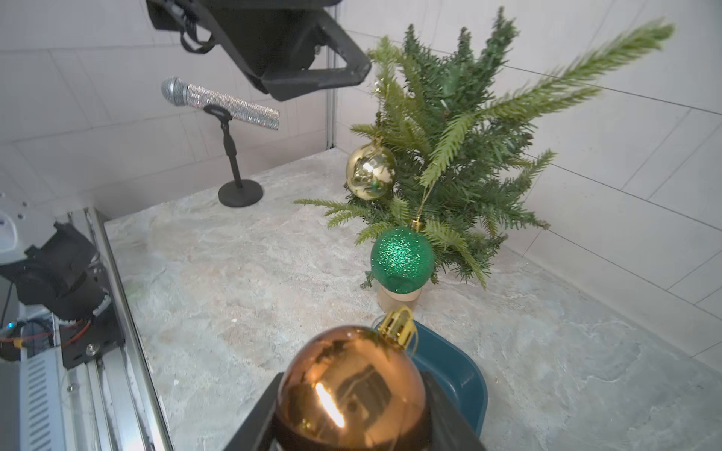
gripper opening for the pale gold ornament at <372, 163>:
53 mm
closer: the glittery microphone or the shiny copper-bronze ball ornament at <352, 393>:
the shiny copper-bronze ball ornament
